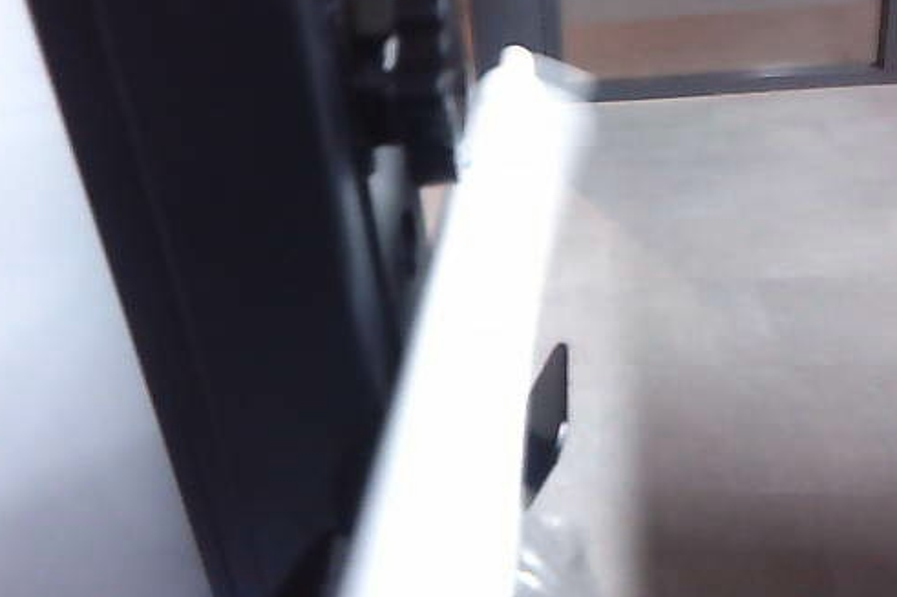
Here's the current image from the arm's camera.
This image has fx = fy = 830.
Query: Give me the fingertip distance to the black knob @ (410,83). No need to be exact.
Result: 52 millimetres
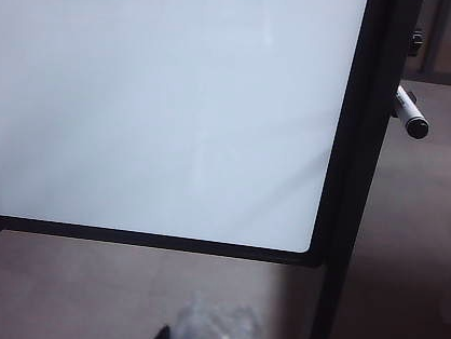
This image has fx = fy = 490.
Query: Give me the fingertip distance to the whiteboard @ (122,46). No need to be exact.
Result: 344 millimetres
